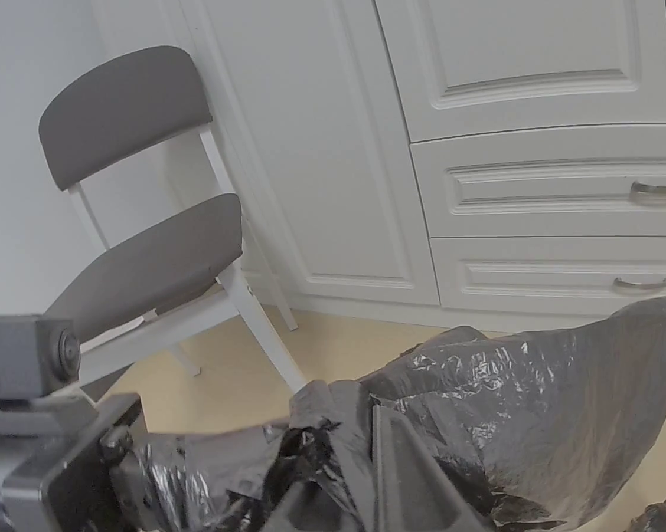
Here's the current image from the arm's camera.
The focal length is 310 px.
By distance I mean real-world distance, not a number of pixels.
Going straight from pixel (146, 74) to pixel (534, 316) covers 94 cm.
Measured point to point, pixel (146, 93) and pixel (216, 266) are 47 cm apart.
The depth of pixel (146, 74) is 51 cm.
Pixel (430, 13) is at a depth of 33 cm.
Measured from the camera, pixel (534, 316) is 54 cm away.
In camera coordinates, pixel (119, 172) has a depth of 76 cm.
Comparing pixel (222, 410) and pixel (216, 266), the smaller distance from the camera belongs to pixel (216, 266).
